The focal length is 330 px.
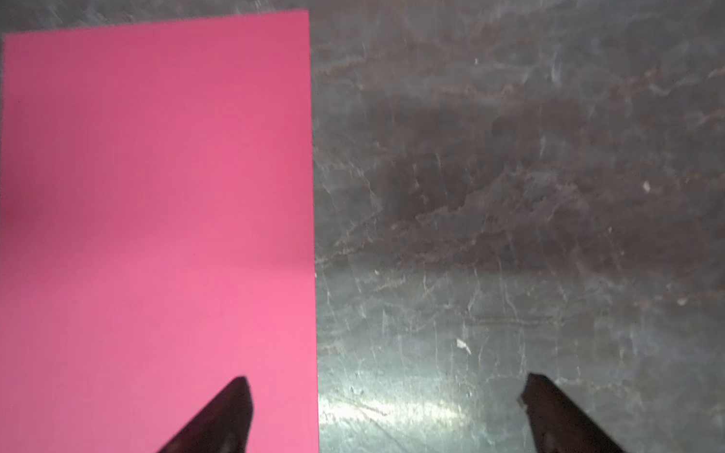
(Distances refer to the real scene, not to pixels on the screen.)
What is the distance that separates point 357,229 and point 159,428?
0.544 feet

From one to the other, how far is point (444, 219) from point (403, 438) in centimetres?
12.2

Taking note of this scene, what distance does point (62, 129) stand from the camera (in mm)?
228

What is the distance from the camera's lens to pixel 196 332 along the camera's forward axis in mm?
212

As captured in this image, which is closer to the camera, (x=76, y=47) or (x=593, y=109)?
(x=593, y=109)

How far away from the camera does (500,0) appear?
0.629ft

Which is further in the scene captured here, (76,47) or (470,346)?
(76,47)

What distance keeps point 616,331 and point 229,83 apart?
27.4 cm

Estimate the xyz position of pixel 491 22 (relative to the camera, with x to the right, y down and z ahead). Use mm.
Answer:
(81, -119, 192)

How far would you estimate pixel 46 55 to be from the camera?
0.757 ft

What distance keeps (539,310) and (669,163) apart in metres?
0.112

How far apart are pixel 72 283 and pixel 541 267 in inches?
11.50

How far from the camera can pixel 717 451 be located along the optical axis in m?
0.171

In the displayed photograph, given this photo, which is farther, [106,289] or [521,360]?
[106,289]

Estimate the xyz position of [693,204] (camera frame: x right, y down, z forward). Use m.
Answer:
(0.194, -0.012, 0.175)

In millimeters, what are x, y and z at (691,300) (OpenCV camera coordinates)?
(189, 40, 174)

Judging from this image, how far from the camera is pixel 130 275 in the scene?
218 mm

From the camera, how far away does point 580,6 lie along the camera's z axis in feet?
0.607

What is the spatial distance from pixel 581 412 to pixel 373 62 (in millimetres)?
192

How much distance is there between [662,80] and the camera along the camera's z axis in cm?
17.8

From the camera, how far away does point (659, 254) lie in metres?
0.177
